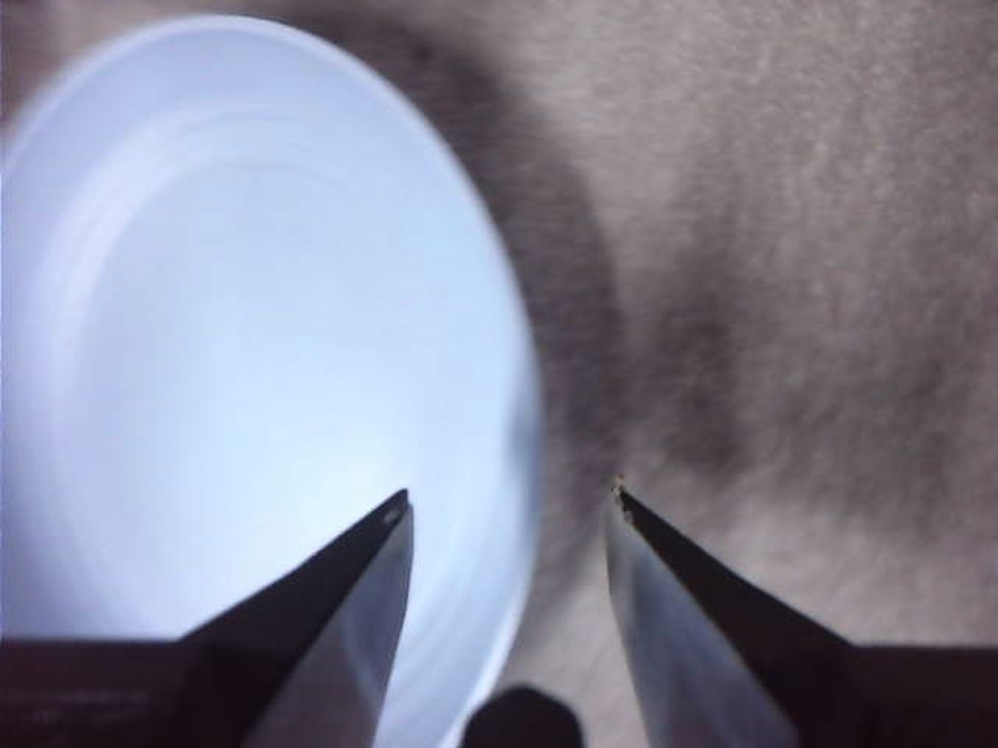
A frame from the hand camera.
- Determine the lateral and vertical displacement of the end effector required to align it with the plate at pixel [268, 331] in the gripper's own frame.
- Left by 6.6 cm, up by 1.4 cm.
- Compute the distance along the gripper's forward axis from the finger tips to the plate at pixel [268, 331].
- 7.7 cm.
